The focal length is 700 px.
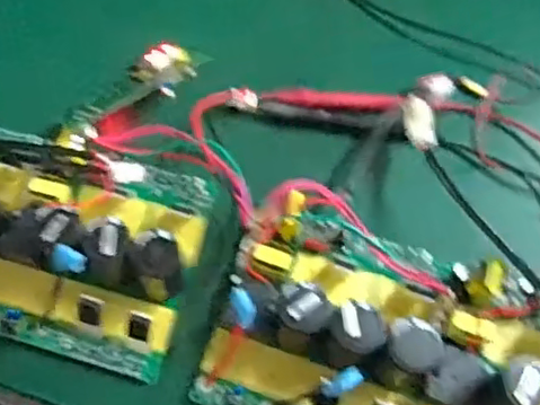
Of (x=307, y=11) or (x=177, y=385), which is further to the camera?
(x=307, y=11)

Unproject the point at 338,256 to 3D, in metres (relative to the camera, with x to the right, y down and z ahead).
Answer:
(0.043, 0.034, 0.457)

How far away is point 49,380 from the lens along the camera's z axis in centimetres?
43.3

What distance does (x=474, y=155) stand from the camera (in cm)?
49.3

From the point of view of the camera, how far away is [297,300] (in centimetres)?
39.6

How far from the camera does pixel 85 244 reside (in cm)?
40.0

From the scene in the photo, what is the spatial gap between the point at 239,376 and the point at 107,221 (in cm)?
12.2

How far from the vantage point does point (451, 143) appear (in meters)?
0.50

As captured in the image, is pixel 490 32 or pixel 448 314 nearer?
pixel 448 314

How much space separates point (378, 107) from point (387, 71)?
0.06 meters

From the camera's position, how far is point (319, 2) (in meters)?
0.56

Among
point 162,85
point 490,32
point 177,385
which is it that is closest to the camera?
point 177,385

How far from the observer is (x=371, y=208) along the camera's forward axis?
0.48m

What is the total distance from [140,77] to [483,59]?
24.9 cm

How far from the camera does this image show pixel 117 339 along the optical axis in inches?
16.70

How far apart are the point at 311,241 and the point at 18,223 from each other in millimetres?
190

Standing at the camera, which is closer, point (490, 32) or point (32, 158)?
point (32, 158)

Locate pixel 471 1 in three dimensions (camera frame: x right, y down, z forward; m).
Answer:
(0.146, -0.148, 0.532)

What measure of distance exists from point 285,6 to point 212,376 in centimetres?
30.5

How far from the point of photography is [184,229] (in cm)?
46.5

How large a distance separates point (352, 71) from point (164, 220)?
0.635ft

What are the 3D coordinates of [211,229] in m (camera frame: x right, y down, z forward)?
(-0.040, 0.018, 0.463)

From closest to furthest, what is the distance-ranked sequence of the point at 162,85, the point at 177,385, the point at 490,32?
the point at 177,385
the point at 162,85
the point at 490,32
